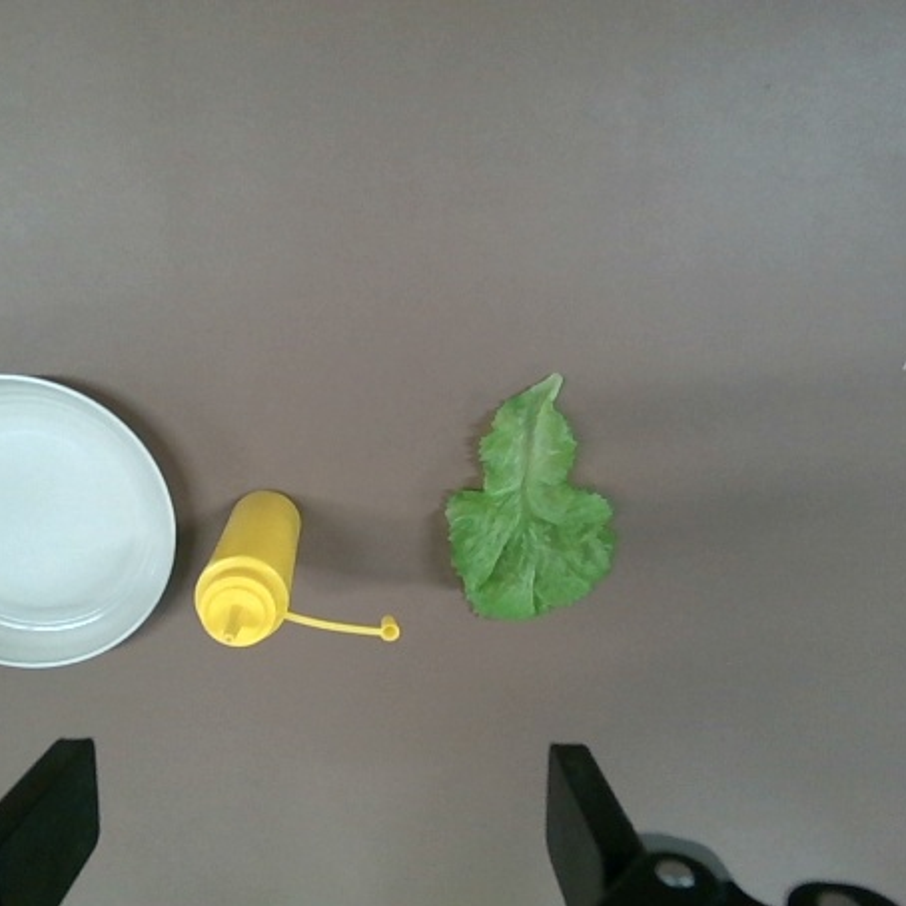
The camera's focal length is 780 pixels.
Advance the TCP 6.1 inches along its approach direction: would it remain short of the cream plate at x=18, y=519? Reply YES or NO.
YES
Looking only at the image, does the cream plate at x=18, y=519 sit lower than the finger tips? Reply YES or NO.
NO.
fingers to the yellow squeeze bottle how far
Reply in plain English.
From the end effector fingertips to the yellow squeeze bottle it is 8.8 inches.
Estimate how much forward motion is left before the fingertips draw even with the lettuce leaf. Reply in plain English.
The along-axis distance from the fingertips to the lettuce leaf works out to 14.2 inches.
